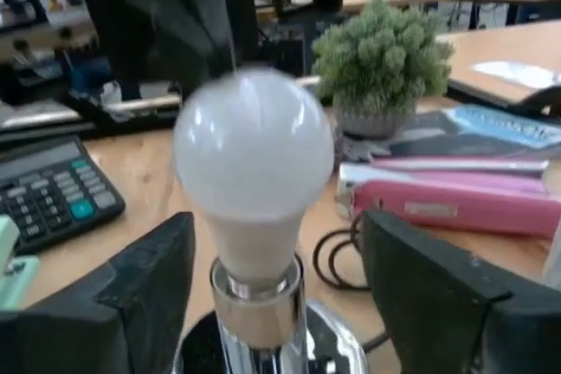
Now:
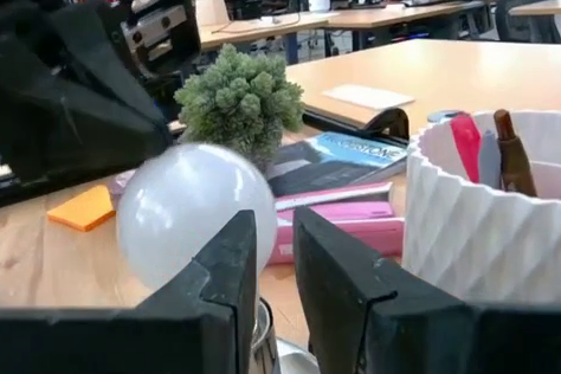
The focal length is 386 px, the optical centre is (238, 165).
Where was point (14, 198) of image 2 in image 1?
[150, 127]
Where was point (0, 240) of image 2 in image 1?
[138, 159]
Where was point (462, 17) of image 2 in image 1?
out of view
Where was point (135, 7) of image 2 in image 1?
out of view
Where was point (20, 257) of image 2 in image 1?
[154, 175]
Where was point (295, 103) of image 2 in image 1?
[442, 65]
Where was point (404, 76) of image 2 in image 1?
out of view
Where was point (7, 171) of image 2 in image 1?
[147, 103]
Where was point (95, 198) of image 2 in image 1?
hidden
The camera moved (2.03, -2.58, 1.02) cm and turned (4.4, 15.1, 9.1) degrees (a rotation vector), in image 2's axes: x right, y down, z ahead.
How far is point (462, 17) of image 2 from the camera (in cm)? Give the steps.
Same point in image 1: out of view, so can't triangulate
Depth by eye ≈ 281.0 cm
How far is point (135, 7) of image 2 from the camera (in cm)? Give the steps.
Same point in image 1: out of view, so can't triangulate
Depth by eye ≈ 20.6 cm
